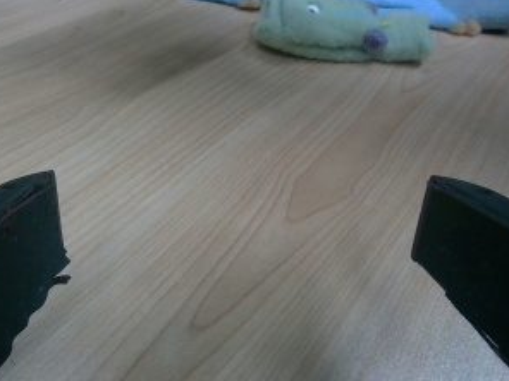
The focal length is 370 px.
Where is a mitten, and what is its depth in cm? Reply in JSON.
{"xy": [344, 28], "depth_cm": 23.8}
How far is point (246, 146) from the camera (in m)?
0.187
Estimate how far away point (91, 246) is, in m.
0.144
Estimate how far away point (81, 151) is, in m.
0.184
